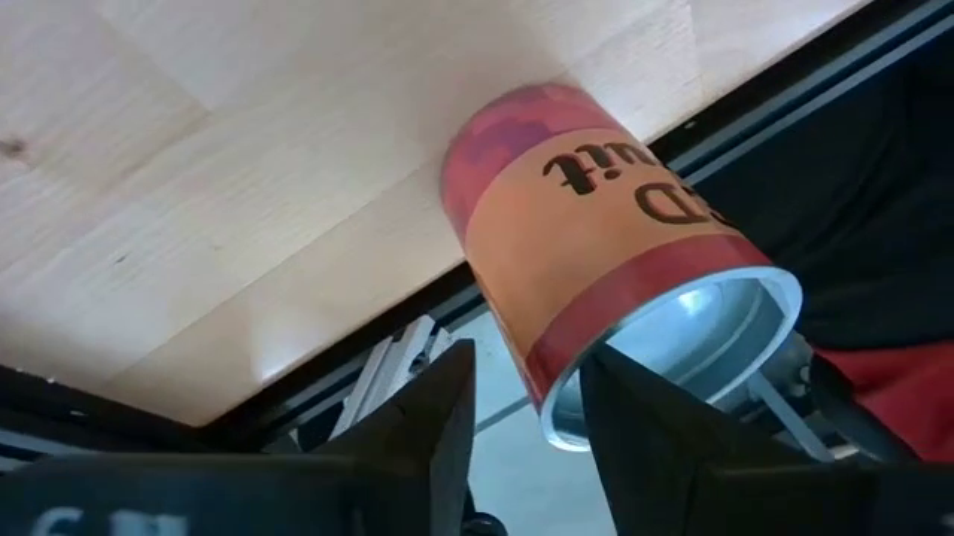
Distance from the end of the fingers to the red-and-orange label at pixel <596, 253>, please. Report lengths in cm. Number only.
3

